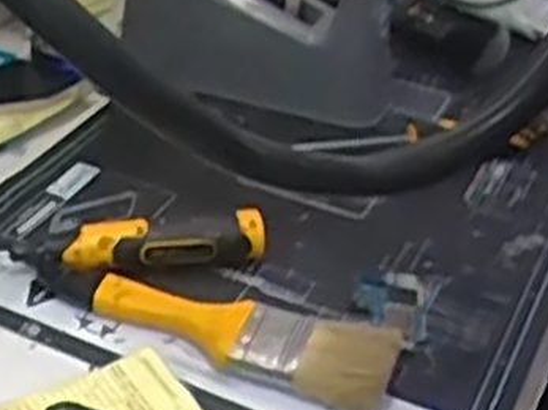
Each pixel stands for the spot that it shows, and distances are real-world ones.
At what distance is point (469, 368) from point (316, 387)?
97 mm

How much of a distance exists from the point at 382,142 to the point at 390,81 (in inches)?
2.68

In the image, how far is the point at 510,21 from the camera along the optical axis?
102.6 cm

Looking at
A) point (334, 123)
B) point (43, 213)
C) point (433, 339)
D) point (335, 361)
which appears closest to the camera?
point (335, 361)

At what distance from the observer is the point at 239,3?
835 millimetres

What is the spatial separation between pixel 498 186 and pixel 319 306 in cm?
19.9

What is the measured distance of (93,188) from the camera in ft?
2.410

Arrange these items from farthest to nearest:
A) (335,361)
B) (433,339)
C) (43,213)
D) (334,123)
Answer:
(334,123), (43,213), (433,339), (335,361)

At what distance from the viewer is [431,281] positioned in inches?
26.12

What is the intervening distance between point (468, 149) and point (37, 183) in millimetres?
372

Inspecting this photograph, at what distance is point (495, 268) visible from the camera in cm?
68.3

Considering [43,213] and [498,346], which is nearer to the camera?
[498,346]

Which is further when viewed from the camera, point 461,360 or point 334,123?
point 334,123

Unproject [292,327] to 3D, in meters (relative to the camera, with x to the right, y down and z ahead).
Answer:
(0.010, 0.065, 0.590)

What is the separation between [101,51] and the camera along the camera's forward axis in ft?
1.225

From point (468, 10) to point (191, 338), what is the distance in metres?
0.534

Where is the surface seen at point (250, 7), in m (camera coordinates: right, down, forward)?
(-0.018, -0.149, 0.825)

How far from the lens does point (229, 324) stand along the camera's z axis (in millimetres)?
590

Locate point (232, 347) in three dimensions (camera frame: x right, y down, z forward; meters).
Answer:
(-0.021, 0.074, 0.574)

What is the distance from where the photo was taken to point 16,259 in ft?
2.072

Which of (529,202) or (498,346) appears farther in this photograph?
(529,202)

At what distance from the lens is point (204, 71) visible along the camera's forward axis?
857 mm

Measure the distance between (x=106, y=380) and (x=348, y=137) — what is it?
1.118 ft
